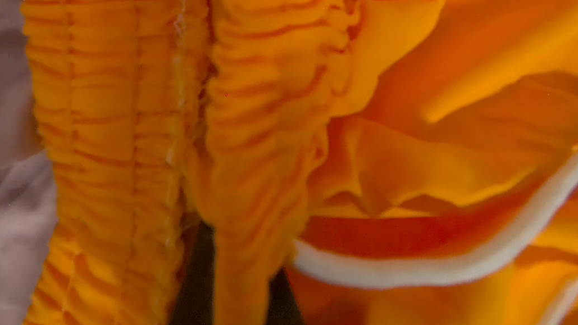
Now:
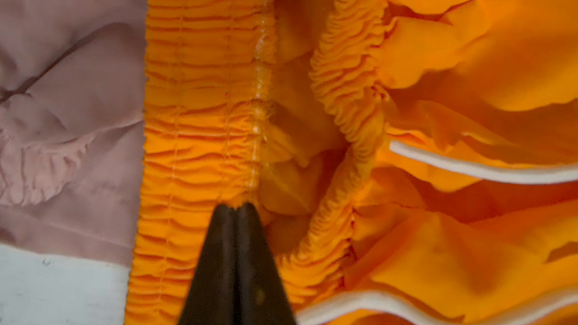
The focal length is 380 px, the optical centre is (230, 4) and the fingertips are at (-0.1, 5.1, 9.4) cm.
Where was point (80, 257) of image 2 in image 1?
out of view
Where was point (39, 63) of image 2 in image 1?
out of view
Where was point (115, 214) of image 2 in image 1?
[31, 276]
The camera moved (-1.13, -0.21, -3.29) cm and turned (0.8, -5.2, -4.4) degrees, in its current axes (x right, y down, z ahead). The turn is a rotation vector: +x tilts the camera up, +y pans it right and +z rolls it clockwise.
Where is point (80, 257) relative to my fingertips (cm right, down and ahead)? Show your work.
Same point in image 1: out of view, so can't triangulate
Depth ≈ 17.3 cm
Right of the camera ≈ -6.8 cm
Down from the camera ≈ 10.8 cm
From the fingertips = (right, down, depth) - fingertips = (-6.8, 10.8, 17.3) - (-0.1, 5.1, 9.4) = (-6.7, 5.7, 7.9) cm
Is that point where the fingertips would close? no
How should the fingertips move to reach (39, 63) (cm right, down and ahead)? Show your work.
Same point in image 1: out of view, so can't triangulate
Depth ≈ 14.1 cm
Right of the camera ≈ -7.1 cm
Down from the camera ≈ 2.0 cm
From the fingertips = (right, down, depth) - fingertips = (-7.1, 2.0, 14.1) - (-0.1, 5.1, 9.4) = (-7.0, -3.1, 4.7) cm
Is that point where the fingertips would close? no
